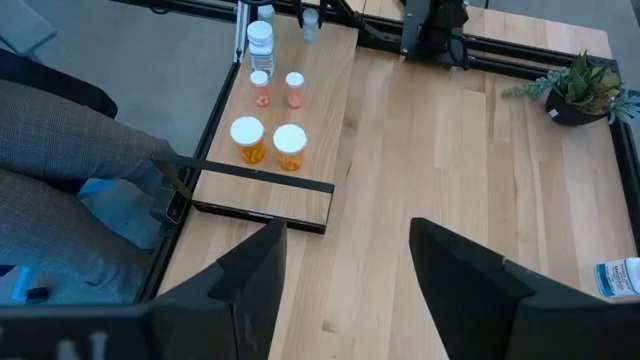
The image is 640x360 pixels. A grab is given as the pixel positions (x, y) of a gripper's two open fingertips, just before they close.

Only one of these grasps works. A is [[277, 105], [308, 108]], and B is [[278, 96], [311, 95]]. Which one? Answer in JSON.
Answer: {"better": "B", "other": "misses"}

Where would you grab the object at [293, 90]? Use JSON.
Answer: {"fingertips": [[281, 91], [308, 92]]}

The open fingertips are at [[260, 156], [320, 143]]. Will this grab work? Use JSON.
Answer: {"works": false, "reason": "blocked"}

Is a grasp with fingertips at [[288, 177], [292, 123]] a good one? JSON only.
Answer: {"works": true}

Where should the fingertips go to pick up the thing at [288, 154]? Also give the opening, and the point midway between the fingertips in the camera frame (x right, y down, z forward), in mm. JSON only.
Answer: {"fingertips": [[275, 172], [308, 131]], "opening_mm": 82, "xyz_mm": [-41, -36, 467]}

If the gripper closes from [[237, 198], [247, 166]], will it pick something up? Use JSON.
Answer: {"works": true}

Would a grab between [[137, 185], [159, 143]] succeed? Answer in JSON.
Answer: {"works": false, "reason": "slips"}

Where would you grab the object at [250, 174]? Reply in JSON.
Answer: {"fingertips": [[232, 198], [237, 164]]}

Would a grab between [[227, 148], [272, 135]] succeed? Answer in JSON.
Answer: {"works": true}

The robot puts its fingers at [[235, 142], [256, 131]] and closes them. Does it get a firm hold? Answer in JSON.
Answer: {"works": false, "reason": "too_narrow"}

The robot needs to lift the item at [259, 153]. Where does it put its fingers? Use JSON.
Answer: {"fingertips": [[227, 146], [271, 135]]}

